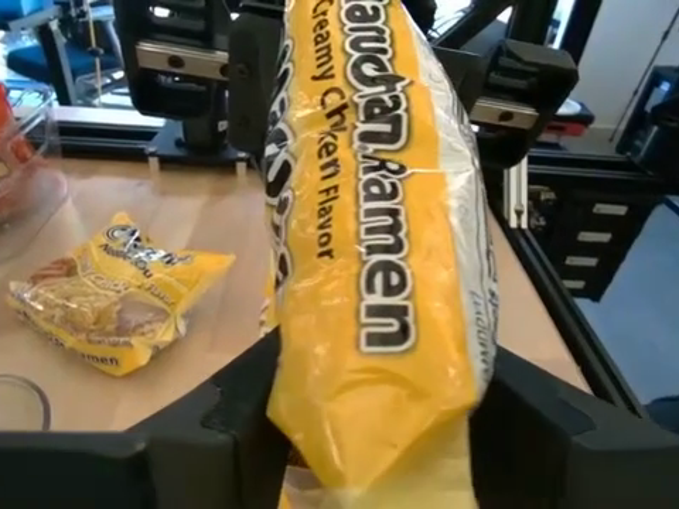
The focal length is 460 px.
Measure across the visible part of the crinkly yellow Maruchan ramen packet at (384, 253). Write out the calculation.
Actual span ≈ 4.2 cm
Endpoints: (275, 256), (492, 251)
Span in pixels = √((492 − 275)² + (256 − 251)²) = 217 px
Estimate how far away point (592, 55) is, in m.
3.017
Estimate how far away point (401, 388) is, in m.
0.069
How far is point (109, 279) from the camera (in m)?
0.328
